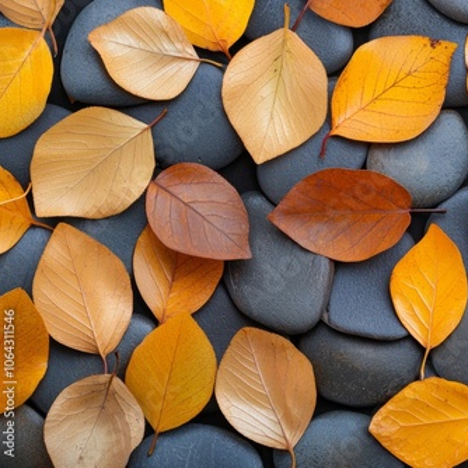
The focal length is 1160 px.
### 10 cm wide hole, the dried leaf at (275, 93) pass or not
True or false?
True.

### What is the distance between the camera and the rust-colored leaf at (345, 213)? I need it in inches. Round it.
About 22 in.

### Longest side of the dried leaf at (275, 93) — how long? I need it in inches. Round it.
About 3 in.

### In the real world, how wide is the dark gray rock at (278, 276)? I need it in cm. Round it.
About 5 cm.

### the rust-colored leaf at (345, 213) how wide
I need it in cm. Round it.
About 4 cm.

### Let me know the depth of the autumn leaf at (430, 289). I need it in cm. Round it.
About 55 cm.

